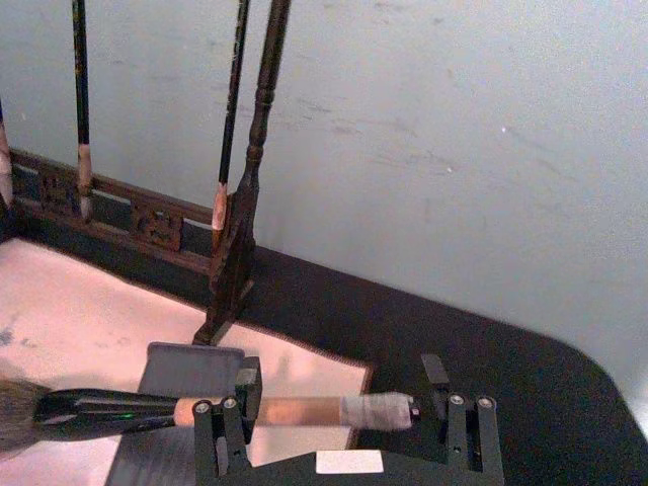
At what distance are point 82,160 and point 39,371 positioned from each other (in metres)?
0.16

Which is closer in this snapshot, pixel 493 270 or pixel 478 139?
pixel 478 139

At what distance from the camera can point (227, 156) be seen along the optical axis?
0.29 m

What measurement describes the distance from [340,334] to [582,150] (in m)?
0.29

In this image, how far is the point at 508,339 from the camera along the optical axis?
0.43 metres

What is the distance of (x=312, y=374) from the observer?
32.9 cm

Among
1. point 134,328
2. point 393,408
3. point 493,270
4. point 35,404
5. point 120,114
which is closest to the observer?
point 393,408

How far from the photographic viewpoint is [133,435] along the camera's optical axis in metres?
0.20

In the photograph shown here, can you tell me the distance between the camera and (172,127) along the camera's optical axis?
0.48 metres

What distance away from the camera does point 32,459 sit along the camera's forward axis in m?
0.23

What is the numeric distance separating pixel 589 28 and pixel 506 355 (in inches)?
12.32

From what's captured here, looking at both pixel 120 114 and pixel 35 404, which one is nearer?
pixel 35 404

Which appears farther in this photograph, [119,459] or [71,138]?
[71,138]

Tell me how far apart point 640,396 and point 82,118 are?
64.2 cm

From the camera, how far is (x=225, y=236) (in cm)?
31.7

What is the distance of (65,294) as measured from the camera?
1.169 ft

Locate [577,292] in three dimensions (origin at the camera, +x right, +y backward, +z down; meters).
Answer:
(0.283, -0.437, 0.054)

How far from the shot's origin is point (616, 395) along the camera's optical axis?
392 millimetres

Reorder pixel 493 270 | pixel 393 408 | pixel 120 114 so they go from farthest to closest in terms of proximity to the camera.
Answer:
pixel 120 114, pixel 493 270, pixel 393 408

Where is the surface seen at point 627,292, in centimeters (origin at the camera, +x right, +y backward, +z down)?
(32.7, -42.3, 5.2)

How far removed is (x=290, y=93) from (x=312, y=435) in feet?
1.10

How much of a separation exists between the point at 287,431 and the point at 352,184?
27.3cm

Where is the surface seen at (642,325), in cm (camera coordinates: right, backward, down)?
(35.2, -43.3, 9.0)
